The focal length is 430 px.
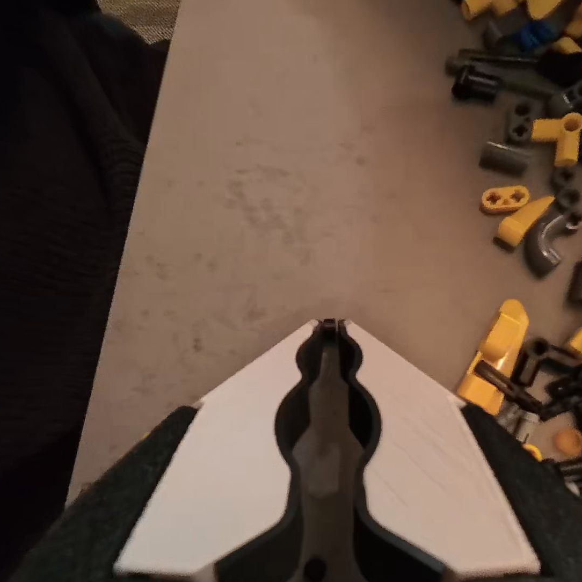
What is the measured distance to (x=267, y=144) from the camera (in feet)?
0.612

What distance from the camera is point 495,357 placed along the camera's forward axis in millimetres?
132

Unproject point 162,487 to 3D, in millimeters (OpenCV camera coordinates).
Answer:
(-22, 35, 74)

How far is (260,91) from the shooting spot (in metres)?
0.195

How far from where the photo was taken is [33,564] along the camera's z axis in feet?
0.206

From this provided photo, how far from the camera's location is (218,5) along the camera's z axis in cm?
21.4

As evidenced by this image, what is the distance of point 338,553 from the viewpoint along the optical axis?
0.130 m

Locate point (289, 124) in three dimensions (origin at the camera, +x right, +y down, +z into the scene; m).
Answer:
(0.001, -0.063, 0.187)

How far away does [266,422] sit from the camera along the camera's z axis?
8.8 cm

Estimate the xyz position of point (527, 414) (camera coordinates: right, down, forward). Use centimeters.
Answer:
(7.5, 4.0, 12.5)

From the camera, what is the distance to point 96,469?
0.530ft

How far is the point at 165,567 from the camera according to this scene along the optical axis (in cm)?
6.0

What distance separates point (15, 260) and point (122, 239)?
5.5 cm
